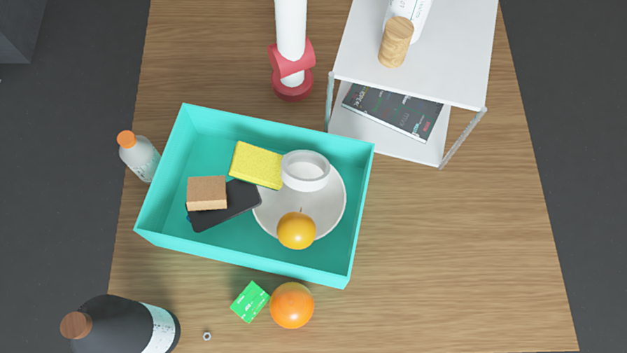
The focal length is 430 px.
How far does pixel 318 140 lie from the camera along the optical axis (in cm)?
84.9

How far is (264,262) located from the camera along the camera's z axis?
75.6 cm

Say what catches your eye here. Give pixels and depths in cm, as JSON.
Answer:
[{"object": "bottle", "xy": [120, 327], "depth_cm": 56.2}, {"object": "box", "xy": [250, 302], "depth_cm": 77.8}, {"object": "phone", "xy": [236, 205], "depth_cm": 81.0}, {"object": "cylinder", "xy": [395, 41], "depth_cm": 66.6}]

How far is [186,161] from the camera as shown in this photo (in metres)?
0.915

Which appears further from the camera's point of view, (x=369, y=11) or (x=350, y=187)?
(x=350, y=187)

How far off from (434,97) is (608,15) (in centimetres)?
191.9

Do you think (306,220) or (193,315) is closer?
(306,220)

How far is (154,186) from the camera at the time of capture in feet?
2.567

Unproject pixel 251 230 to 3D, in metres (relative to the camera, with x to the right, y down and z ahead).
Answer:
(-0.125, 0.108, 0.870)

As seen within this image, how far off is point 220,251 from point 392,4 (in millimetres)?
498

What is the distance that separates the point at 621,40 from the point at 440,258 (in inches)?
71.67

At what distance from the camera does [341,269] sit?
0.845 m

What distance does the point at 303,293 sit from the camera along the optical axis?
2.507 ft

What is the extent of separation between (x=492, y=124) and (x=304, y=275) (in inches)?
21.62

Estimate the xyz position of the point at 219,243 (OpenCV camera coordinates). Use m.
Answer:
(-0.187, 0.133, 0.858)

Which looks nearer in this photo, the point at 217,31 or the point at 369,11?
the point at 369,11

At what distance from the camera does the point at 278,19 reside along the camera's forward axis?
76.8cm

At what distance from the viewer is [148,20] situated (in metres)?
1.061
